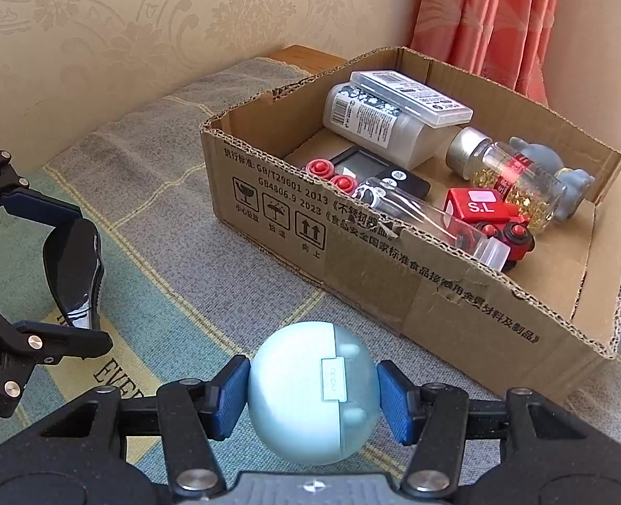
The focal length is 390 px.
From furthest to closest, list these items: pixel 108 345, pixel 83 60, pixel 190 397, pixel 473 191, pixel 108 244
pixel 83 60 → pixel 108 244 → pixel 473 191 → pixel 108 345 → pixel 190 397

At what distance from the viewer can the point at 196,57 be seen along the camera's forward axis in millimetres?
419

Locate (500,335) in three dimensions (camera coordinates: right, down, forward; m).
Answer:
(0.089, 0.038, 0.165)

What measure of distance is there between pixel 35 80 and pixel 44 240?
0.510 ft

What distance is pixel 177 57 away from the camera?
1.301ft

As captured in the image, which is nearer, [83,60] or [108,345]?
[108,345]

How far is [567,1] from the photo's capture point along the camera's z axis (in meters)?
0.84

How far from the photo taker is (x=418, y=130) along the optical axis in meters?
0.26

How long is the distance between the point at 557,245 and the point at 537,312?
14.9 cm

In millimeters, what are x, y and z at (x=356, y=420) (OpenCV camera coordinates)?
(15, 54, 118)

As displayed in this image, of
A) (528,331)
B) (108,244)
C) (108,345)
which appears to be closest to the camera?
(528,331)

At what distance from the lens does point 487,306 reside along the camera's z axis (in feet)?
0.53

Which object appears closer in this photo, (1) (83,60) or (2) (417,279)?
(2) (417,279)

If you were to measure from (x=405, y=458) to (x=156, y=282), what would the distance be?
18.4 cm

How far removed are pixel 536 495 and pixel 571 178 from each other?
11.02 inches

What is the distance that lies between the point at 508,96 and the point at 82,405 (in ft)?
1.26

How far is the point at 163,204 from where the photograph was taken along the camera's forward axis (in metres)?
0.29

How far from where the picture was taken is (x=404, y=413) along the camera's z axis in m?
0.10

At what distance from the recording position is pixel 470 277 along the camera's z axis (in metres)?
0.16

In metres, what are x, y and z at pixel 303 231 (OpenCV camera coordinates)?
(-0.004, -0.012, 0.217)

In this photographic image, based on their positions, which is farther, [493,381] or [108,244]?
[108,244]

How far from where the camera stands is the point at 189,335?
0.718 feet

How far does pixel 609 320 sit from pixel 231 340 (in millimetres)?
205
